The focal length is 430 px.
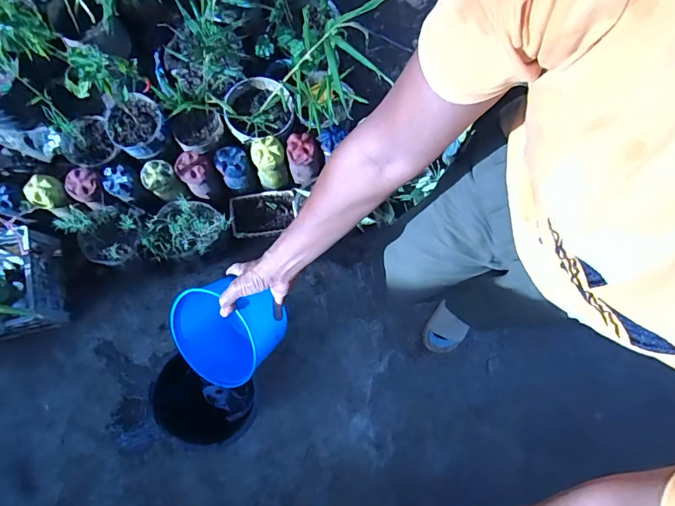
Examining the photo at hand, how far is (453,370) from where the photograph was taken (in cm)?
128.4

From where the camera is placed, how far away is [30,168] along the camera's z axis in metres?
1.397

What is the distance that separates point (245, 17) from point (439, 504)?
1.445 metres

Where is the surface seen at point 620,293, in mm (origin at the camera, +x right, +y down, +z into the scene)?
(187, 27, 285)

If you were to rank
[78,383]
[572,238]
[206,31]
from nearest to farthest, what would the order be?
[572,238], [206,31], [78,383]

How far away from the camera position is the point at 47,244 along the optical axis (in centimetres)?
128.6

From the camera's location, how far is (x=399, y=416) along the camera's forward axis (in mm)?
1234

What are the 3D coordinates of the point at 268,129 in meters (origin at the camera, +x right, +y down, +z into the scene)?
(-0.200, -0.356, 1.239)

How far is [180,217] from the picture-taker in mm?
1199

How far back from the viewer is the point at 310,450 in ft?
4.236

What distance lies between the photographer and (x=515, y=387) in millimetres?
1304

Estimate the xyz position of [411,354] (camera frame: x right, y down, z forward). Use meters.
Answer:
(0.223, 0.306, 1.299)

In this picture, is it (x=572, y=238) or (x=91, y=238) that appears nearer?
(x=572, y=238)

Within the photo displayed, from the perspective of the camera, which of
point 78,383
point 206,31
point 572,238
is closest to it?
point 572,238

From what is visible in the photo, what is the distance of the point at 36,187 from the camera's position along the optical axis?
3.809ft

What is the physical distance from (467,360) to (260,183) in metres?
0.826

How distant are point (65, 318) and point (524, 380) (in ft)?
4.645

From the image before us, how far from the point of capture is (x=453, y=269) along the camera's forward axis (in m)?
0.718

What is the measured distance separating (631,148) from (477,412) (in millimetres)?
1200

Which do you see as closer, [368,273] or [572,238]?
[572,238]

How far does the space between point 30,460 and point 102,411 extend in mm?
220

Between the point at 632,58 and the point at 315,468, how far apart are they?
1313 millimetres
